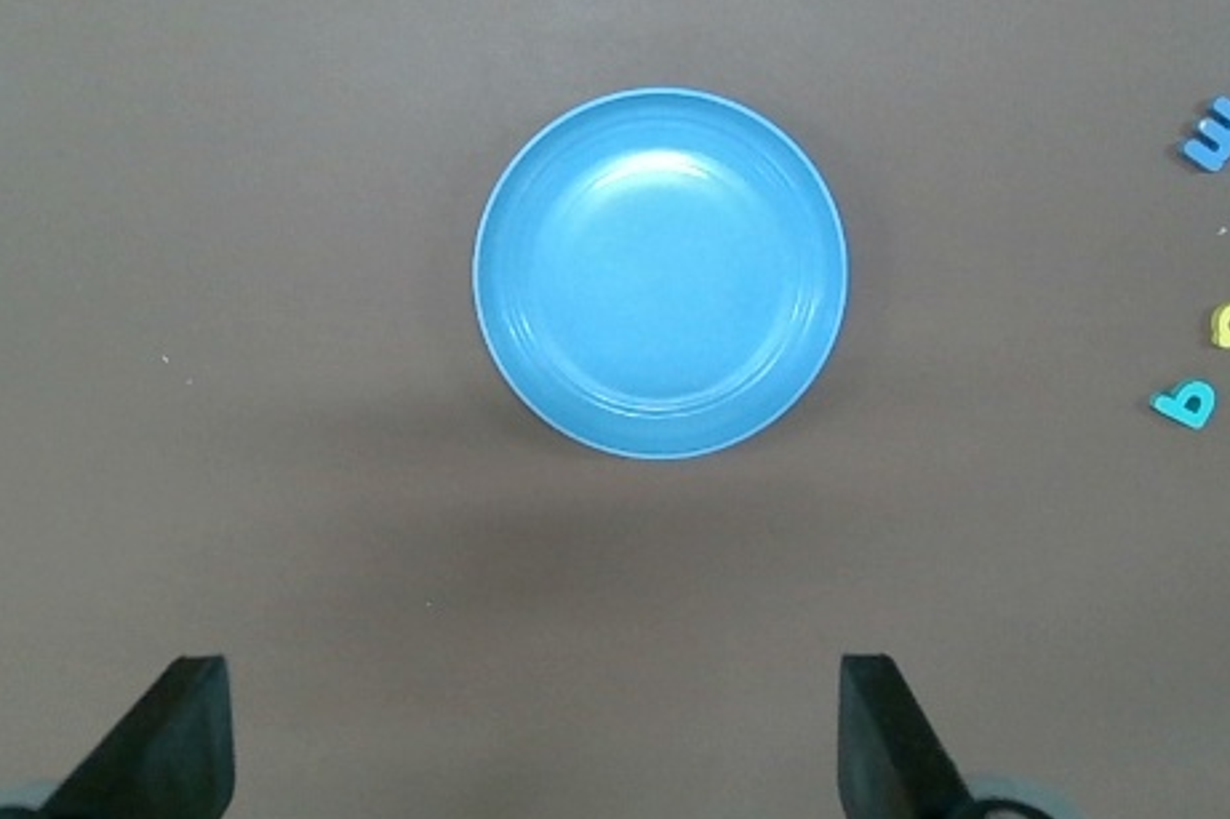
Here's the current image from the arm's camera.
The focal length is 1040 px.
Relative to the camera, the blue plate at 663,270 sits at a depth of twenty-two inches.
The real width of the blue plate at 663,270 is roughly eight inches.
